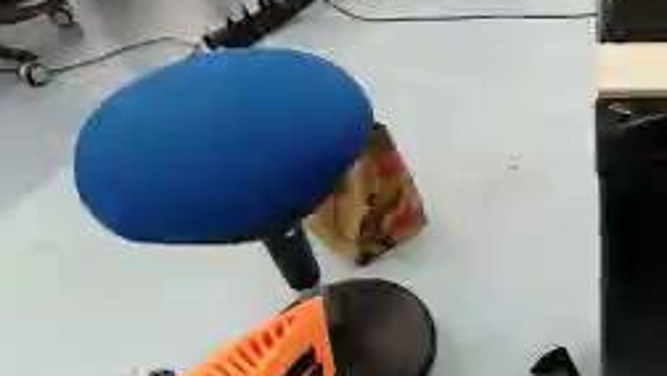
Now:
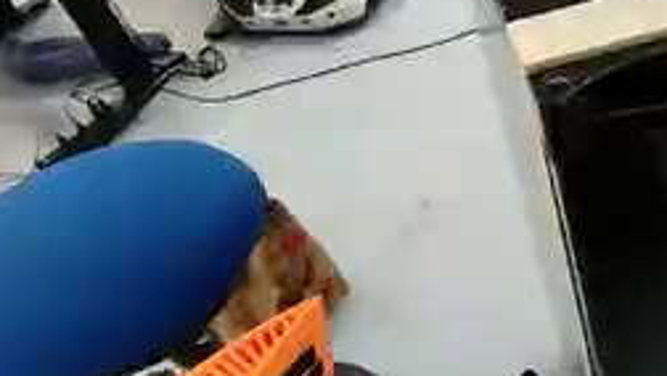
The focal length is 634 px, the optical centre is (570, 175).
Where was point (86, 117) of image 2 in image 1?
[253, 7]
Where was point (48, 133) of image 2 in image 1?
[220, 13]
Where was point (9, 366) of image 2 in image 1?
[135, 213]
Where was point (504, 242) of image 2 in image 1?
[577, 222]
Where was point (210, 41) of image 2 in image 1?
out of view
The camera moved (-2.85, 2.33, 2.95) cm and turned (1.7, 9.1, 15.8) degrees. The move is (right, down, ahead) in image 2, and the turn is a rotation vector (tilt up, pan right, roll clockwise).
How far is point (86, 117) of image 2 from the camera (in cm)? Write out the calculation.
In image 1: (253, 7)
Lens distortion: small
Corrected for the turn = (253, 7) rotated by (-1.7, -9.1, -15.8) degrees = (82, 126)
Parallax in y = 126 − 117 = 9 px, too small to triangulate
Estimated depth ≈ 178.8 cm
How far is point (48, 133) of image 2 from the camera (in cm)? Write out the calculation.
In image 1: (220, 13)
Lens distortion: small
Corrected for the turn = (220, 13) rotated by (-1.7, -9.1, -15.8) degrees = (45, 142)
Parallax in y = 142 − 133 = 9 px, too small to triangulate
Estimated depth ≈ 195.5 cm
